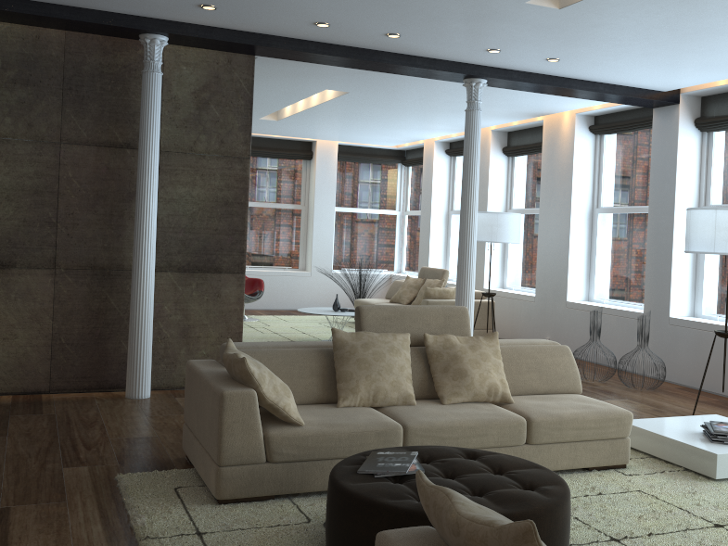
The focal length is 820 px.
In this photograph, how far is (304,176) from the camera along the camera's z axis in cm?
1480

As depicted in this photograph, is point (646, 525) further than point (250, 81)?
No

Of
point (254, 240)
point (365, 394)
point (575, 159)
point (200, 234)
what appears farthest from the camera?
point (254, 240)

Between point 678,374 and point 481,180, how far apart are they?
473 centimetres

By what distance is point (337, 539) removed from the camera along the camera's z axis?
3401mm

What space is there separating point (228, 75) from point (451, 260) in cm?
729

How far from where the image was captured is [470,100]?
7.64 metres

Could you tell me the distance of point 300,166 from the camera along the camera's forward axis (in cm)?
1477

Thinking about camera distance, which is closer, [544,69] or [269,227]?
[544,69]

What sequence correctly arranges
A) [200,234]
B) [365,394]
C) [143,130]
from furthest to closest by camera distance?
[200,234]
[143,130]
[365,394]

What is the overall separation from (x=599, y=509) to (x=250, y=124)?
14.5 feet

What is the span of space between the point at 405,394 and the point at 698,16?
329 cm

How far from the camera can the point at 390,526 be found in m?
3.18

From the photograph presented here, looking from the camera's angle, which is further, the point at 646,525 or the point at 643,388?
the point at 643,388

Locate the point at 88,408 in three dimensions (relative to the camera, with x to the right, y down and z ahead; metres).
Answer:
(-2.05, 1.00, 6.24)

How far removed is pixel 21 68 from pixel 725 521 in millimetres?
5811

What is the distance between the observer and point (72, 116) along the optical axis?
662 cm

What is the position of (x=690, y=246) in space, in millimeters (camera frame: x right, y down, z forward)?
(2638, -217, 6556)

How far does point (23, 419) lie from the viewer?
19.1 feet

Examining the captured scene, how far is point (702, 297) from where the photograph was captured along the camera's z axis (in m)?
8.48

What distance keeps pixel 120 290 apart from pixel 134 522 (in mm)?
3279

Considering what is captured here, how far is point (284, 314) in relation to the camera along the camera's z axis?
13.7 meters

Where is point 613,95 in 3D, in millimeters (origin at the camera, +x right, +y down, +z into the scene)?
(2492, -1778, 8072)
